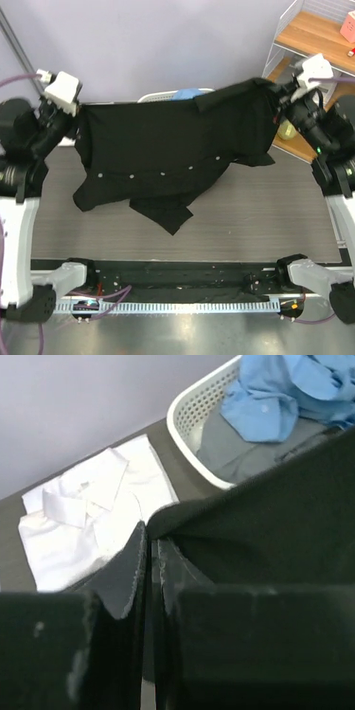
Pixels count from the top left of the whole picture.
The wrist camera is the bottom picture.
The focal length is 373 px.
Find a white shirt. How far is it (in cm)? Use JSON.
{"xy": [94, 506], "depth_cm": 65.6}
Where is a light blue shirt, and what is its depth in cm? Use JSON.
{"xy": [302, 374], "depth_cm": 49.6}
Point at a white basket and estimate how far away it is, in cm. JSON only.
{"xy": [189, 426], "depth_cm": 68.5}
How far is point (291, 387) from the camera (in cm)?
50.9
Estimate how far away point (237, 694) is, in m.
0.031
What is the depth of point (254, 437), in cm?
55.1
